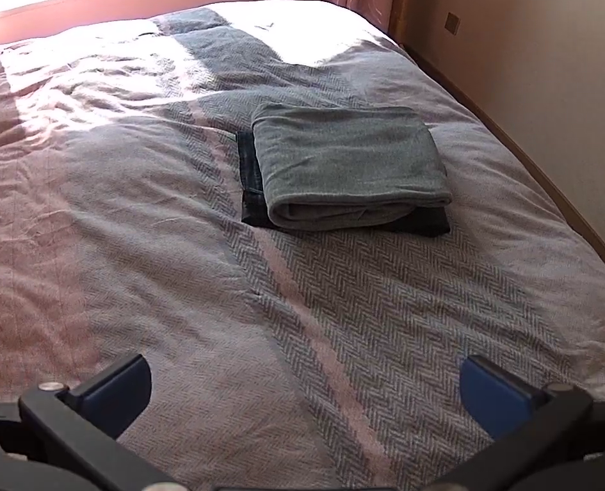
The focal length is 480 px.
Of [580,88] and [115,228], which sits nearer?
[115,228]

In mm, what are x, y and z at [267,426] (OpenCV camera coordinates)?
(-40, 206, 517)

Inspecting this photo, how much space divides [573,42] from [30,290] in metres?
1.697

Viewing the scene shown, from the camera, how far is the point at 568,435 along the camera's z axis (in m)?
0.074

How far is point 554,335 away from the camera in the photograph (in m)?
0.600

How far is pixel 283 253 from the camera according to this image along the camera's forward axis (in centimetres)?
68.1

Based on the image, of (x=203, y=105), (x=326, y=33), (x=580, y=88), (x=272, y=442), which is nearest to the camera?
(x=272, y=442)

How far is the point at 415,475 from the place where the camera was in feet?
1.602

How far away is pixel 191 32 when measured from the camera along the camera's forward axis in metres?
1.122

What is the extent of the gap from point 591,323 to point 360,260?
1.219ft

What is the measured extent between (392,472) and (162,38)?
3.556 feet

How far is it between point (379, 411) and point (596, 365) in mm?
328

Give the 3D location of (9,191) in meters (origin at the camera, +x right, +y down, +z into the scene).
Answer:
(-0.520, -0.096, 0.730)

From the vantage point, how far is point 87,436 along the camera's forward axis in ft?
0.246

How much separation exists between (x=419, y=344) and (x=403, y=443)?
0.138m

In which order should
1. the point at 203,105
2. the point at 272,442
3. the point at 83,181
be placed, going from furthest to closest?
the point at 203,105
the point at 83,181
the point at 272,442

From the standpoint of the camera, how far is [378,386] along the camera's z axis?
22.10 inches

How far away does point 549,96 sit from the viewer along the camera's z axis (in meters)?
1.525

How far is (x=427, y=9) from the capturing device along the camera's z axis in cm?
201.4

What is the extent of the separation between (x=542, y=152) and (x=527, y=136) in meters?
0.093

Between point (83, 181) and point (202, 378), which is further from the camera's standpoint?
point (83, 181)

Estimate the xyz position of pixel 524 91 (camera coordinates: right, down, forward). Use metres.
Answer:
(0.854, -0.596, 1.635)

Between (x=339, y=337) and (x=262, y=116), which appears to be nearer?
(x=339, y=337)
